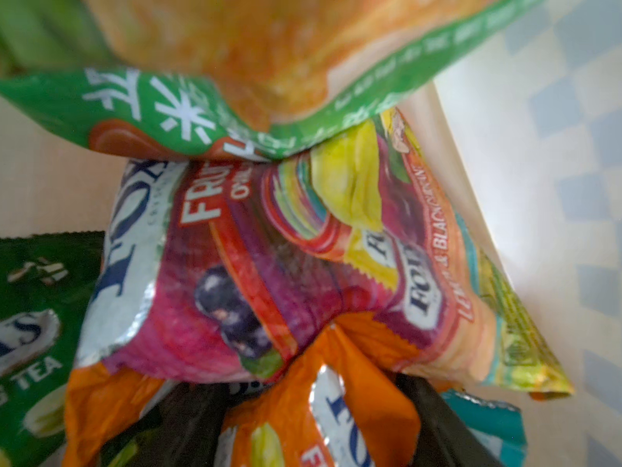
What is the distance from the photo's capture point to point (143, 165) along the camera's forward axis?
8.5 centimetres

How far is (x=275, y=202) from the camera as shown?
70 millimetres

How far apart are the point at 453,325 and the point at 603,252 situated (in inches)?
1.51

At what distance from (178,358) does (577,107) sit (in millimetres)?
108

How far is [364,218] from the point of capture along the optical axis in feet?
0.251

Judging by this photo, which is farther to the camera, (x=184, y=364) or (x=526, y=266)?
(x=526, y=266)

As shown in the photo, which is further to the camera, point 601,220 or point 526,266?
point 526,266

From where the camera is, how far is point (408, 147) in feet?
0.364

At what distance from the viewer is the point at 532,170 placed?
0.252ft

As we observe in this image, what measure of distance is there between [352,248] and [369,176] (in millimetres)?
28

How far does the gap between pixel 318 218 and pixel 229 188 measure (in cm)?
2.6

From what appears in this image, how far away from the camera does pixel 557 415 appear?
0.262 feet

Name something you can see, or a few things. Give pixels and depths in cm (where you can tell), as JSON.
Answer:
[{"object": "paper bag", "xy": [607, 202], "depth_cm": 6.0}, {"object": "orange packet", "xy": [376, 364]}]

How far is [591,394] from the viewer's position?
0.230 ft

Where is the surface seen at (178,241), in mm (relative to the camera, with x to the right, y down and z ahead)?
(-34, 2, 66)

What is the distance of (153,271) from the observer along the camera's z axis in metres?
0.063

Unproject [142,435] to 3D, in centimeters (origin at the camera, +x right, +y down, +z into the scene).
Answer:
(-5.0, 5.6, 7.7)
